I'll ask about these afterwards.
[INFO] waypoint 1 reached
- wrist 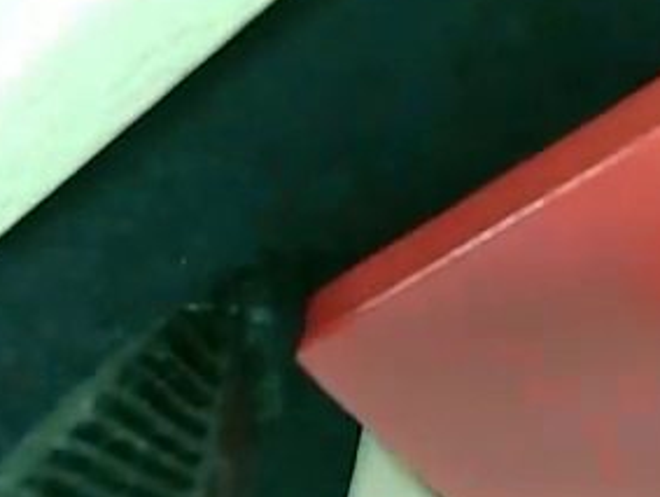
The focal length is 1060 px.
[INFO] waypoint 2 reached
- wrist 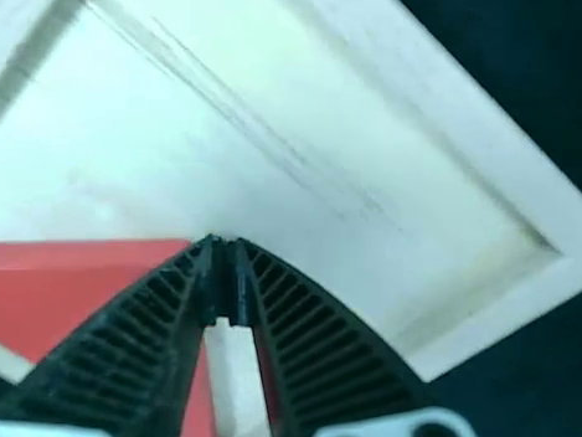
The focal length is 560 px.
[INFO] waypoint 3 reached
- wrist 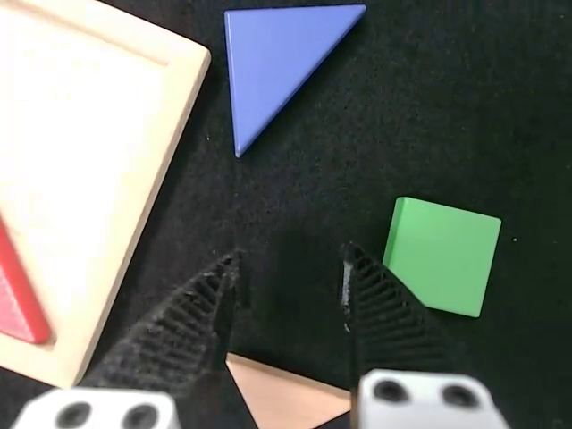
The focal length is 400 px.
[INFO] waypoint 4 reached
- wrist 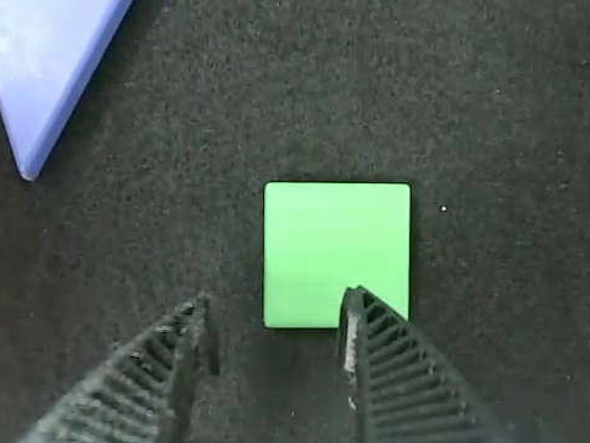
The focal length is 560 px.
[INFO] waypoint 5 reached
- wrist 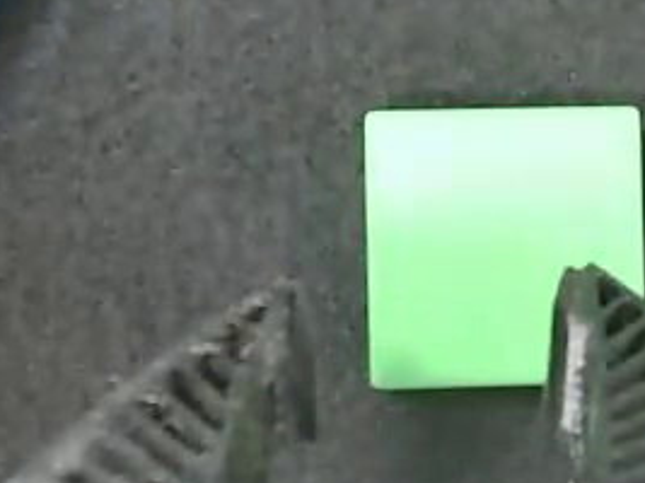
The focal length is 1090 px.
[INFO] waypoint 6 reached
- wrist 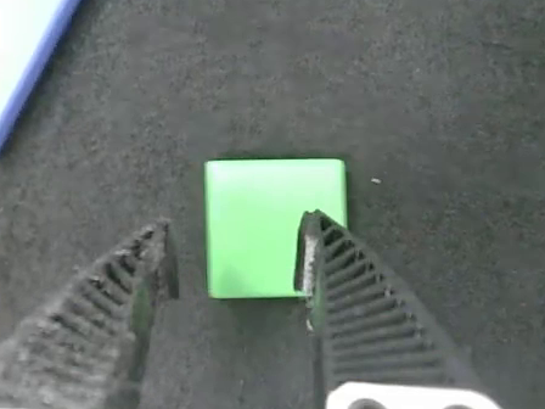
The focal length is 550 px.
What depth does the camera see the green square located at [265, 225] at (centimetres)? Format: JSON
{"result_cm": 14.5}
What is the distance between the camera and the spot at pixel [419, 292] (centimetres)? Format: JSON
{"result_cm": 15.6}
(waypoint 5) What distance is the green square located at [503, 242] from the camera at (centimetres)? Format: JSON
{"result_cm": 13.9}
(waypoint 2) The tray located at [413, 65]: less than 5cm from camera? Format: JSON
{"result": false}
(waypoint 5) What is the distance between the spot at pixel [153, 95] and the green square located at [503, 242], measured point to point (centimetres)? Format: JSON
{"result_cm": 5.1}
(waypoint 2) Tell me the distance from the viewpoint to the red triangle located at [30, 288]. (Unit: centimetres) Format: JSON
{"result_cm": 13.1}
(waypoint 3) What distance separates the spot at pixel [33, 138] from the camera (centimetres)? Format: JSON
{"result_cm": 14.1}
